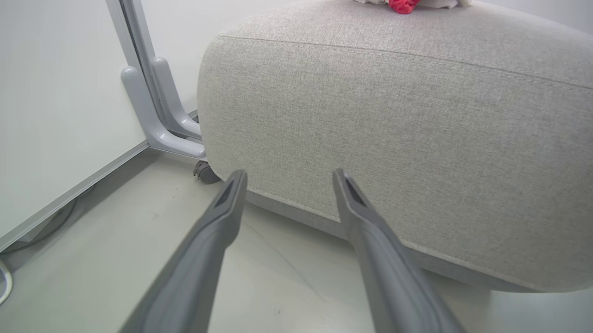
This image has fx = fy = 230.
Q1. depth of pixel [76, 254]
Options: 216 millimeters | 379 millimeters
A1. 379 millimeters

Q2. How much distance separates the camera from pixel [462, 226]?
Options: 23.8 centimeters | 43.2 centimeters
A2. 23.8 centimeters

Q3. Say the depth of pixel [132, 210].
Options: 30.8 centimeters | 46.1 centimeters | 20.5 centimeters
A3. 46.1 centimeters

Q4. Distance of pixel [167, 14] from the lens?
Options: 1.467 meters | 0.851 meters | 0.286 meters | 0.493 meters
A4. 0.493 meters

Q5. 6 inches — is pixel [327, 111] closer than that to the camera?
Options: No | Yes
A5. No

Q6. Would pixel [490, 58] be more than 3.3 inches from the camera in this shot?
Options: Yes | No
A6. Yes

